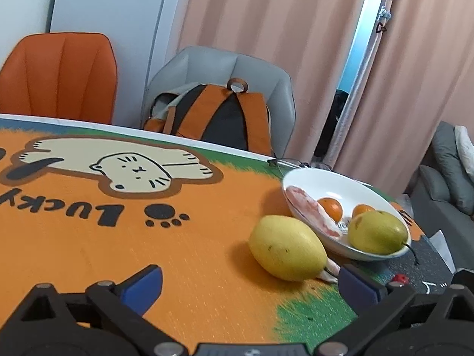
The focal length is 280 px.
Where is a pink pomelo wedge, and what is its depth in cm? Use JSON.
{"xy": [311, 206], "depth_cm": 32.2}
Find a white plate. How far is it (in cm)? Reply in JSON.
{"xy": [330, 179], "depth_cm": 45.6}
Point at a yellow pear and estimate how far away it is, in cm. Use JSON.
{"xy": [286, 247], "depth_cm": 25.3}
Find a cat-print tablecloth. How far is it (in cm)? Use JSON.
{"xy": [65, 243], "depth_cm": 23.4}
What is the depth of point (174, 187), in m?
0.37
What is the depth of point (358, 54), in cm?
148.4
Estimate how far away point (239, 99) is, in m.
0.78
